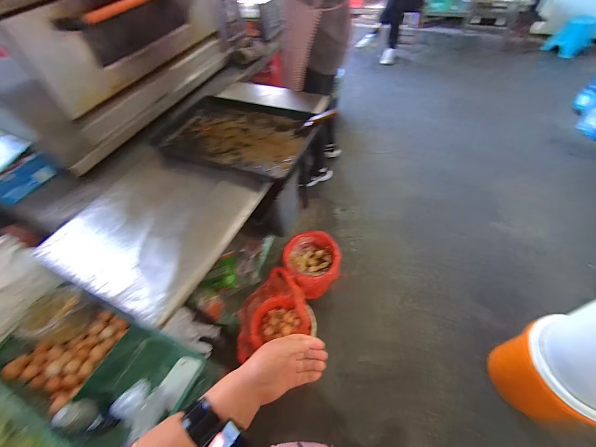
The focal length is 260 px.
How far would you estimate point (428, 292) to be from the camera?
135.8 centimetres

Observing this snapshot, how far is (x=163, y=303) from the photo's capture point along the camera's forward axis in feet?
2.23

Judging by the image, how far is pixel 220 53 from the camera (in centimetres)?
153.0

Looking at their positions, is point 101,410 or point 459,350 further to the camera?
point 459,350

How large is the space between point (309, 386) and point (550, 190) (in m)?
2.00

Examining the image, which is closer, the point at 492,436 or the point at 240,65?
the point at 492,436

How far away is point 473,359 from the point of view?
3.881ft

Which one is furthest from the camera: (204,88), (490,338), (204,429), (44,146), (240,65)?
(240,65)

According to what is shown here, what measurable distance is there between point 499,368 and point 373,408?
0.59m

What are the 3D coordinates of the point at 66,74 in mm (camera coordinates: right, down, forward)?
(-812, -524, 914)

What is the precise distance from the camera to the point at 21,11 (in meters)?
0.75

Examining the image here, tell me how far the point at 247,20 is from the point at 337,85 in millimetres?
768

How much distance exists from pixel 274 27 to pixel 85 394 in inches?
84.39

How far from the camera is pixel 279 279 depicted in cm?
116.8

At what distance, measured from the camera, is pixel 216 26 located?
1.44m

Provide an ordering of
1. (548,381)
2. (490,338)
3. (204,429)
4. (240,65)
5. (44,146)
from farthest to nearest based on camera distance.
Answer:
(240,65), (490,338), (44,146), (548,381), (204,429)

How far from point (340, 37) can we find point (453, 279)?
53.12 inches

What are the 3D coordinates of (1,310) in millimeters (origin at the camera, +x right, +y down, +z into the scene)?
(-910, 266, 797)

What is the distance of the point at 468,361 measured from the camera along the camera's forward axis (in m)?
1.18

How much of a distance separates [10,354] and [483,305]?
1905 millimetres

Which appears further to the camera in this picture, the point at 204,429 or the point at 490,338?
the point at 490,338

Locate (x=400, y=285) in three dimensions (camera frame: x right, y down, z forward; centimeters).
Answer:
(55.4, 33.2, 139.8)

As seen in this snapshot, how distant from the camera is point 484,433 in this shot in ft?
3.44
